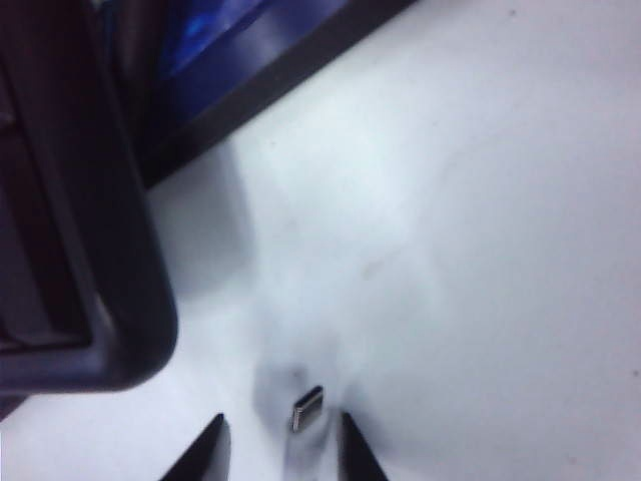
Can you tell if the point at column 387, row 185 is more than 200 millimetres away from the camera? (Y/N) N
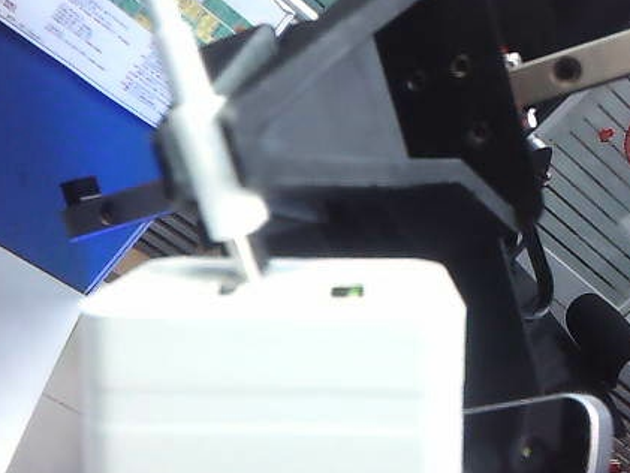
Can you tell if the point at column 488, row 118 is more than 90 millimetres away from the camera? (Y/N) Y
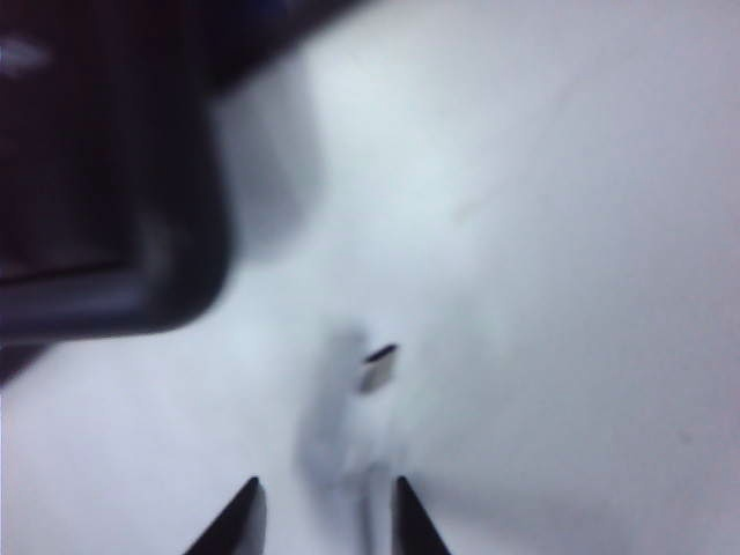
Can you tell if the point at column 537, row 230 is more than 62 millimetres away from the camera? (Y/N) Y
